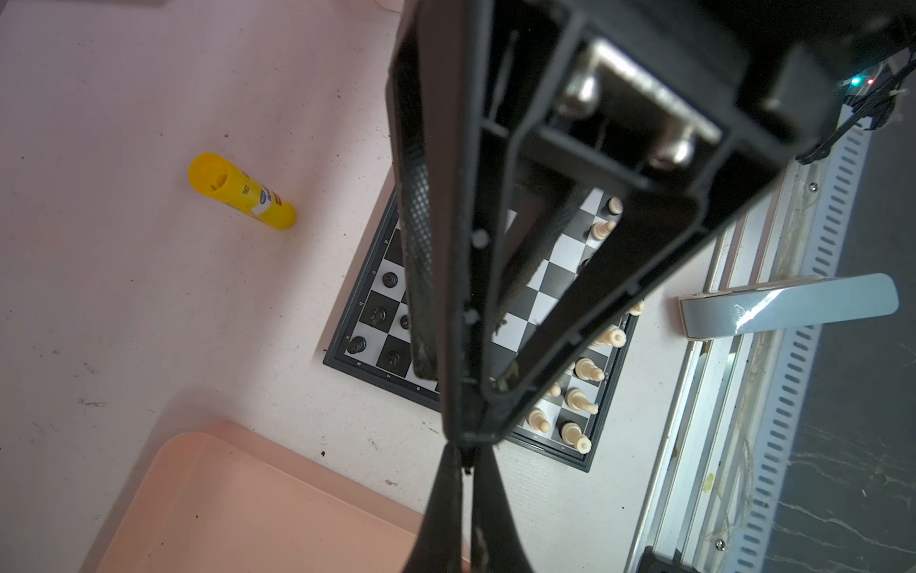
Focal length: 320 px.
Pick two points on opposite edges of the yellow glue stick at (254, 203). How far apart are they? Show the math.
Physical span ≈ 8.9 cm
Edges: (191, 162), (289, 227)
Apparent span = √((289 - 191)² + (227 - 162)²) = 118 px
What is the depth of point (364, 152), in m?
0.305
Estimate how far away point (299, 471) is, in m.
0.256
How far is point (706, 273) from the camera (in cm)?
32.9
